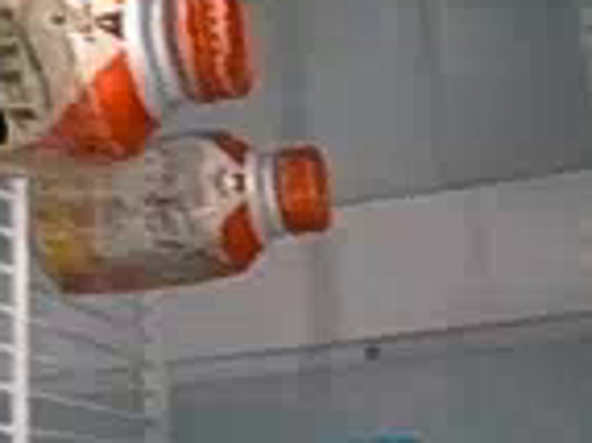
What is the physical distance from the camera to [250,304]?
21.63 inches

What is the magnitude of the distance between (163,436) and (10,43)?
32.0 cm

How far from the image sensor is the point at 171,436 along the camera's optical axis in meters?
0.54

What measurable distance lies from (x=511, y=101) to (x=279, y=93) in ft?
0.49

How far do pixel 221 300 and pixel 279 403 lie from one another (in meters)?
0.07

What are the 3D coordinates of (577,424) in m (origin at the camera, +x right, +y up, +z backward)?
(0.157, -0.113, -0.490)

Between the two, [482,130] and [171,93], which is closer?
[171,93]

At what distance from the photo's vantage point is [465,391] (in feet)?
1.68

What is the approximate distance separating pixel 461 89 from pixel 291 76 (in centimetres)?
11.1

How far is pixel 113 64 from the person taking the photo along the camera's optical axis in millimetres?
271

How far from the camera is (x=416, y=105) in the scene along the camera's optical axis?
57.4 cm

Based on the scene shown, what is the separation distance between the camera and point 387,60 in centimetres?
58.8

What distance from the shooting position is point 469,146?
0.56 meters

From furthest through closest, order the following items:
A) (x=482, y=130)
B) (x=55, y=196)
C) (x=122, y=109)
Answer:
1. (x=482, y=130)
2. (x=55, y=196)
3. (x=122, y=109)

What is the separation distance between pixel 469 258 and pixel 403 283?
0.04 metres

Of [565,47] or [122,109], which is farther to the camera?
[565,47]

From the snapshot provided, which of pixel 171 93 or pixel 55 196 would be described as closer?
pixel 171 93

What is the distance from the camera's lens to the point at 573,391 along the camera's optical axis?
1.627 ft

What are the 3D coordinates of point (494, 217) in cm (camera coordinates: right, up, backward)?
(11.7, 0.2, -53.0)

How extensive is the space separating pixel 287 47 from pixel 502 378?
0.26 m

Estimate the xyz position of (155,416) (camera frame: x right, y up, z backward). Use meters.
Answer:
(-0.084, -0.117, -0.531)

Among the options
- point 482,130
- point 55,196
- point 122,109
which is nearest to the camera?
point 122,109

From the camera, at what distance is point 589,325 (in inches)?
19.72
